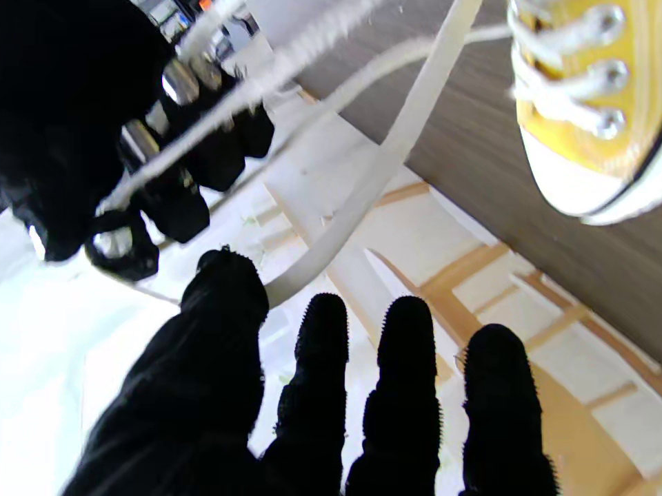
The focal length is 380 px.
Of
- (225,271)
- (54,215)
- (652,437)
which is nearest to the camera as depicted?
(225,271)

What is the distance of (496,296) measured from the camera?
0.34 meters

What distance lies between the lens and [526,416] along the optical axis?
89mm

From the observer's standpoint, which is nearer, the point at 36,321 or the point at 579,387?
the point at 579,387

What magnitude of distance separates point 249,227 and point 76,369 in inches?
12.01

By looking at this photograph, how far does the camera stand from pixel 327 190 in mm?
509

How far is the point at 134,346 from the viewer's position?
1.512ft

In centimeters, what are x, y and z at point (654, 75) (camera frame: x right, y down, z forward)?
(9.2, -4.9, 11.8)

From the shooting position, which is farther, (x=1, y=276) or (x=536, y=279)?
(x=1, y=276)

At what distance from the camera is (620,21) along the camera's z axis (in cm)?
11.4

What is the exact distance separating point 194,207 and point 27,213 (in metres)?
0.06

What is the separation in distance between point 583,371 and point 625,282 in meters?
0.07

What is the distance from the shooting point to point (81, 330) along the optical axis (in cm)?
51.2

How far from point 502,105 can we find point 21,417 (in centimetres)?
66.0

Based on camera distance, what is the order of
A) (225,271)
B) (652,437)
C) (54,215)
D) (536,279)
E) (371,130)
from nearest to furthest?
(225,271) < (54,215) < (652,437) < (536,279) < (371,130)

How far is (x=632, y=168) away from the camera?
0.15 m

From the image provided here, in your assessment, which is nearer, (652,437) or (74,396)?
(652,437)

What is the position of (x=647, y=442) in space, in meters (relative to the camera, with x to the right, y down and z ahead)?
(0.199, 0.123, 0.247)

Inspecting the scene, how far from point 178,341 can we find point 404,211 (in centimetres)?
40.2

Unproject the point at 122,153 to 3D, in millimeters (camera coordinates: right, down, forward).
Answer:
(-81, -36, 140)

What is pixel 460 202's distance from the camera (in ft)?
1.38

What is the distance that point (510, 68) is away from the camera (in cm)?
25.8

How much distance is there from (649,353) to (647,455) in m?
0.07
